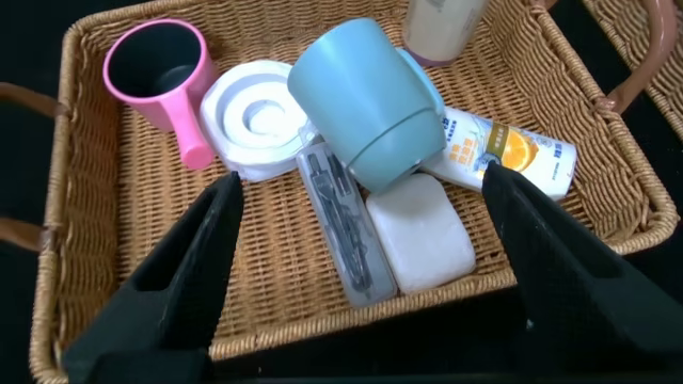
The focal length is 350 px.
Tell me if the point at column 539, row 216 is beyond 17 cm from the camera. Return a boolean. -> False
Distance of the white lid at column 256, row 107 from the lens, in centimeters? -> 29.8 cm
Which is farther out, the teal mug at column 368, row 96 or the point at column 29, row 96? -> The point at column 29, row 96
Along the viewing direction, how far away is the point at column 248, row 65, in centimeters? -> 30.3 cm
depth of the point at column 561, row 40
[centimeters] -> 26.5 cm
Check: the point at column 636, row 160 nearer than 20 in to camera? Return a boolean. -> True
